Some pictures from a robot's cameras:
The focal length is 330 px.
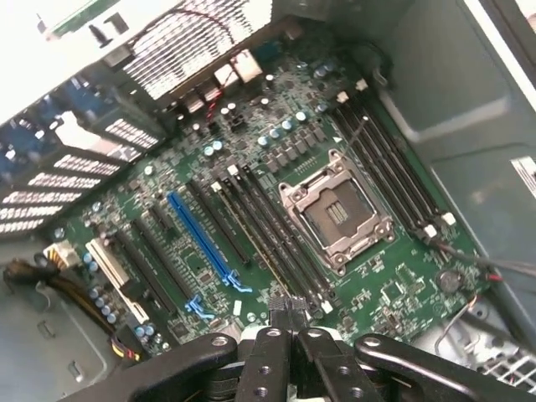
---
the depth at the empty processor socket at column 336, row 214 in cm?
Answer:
30.8 cm
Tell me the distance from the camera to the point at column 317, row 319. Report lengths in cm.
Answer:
31.1 cm
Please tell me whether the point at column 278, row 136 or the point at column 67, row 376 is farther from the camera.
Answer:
the point at column 278, row 136
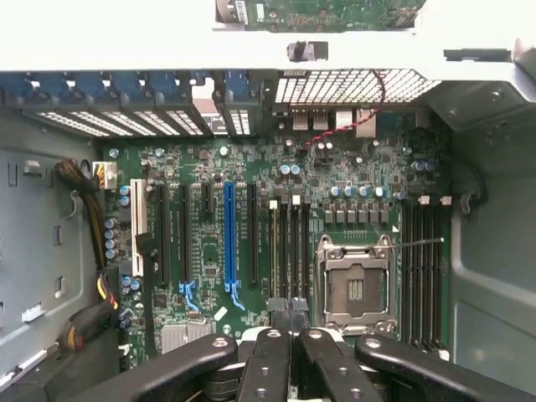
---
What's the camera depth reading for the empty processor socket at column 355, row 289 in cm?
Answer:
31.1 cm
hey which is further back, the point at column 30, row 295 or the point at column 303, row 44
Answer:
the point at column 30, row 295
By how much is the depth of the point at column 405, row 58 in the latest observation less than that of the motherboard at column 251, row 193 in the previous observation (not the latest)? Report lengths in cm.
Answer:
14.7 cm
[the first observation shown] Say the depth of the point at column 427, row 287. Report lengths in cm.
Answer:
31.4 cm
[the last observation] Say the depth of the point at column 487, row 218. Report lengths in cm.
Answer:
27.2 cm
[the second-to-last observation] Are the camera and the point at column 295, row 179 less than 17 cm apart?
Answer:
no
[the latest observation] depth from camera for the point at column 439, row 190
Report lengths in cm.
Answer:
31.3 cm
